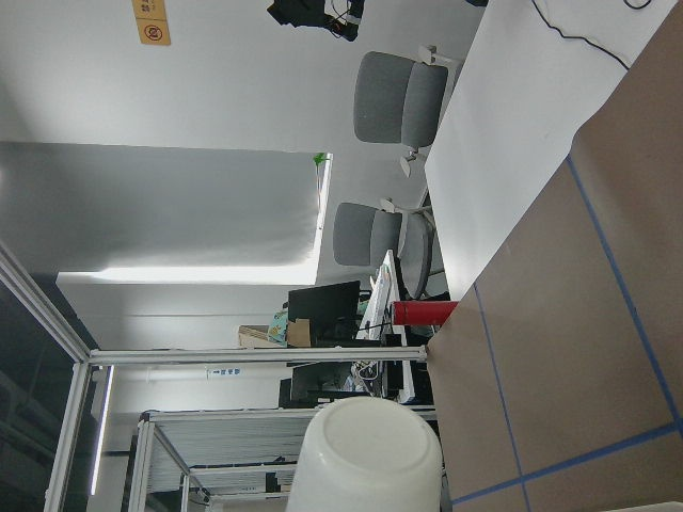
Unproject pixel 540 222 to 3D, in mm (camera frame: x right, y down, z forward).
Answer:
(329, -53, 821)

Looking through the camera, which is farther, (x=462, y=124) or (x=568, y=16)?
(x=462, y=124)

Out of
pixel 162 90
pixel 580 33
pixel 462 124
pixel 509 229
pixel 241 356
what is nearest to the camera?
pixel 580 33

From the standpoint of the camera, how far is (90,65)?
8.828 ft

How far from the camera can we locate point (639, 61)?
598 millimetres

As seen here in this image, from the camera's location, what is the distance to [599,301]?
673 mm

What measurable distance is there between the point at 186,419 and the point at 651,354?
164.8 cm

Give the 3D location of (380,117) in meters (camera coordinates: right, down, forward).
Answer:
(0.190, -0.690, 2.491)

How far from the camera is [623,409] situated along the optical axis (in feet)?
2.052

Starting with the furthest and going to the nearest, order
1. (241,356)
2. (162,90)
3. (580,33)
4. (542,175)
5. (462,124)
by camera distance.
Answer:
(162,90), (462,124), (241,356), (542,175), (580,33)

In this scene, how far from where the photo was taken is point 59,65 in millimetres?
2678

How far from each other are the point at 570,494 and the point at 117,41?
2819 mm

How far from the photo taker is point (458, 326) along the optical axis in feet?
3.850

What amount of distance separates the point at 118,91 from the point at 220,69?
0.609 m

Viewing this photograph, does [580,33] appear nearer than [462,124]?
Yes

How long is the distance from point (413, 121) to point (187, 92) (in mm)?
1368

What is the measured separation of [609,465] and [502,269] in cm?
40.0

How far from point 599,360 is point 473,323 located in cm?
42.1

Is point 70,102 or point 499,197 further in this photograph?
point 70,102

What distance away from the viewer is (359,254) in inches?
126.77

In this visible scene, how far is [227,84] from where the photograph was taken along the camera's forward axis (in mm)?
2865

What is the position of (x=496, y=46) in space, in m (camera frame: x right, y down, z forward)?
(0.380, -0.514, 1.217)

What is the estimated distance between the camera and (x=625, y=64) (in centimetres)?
77.2
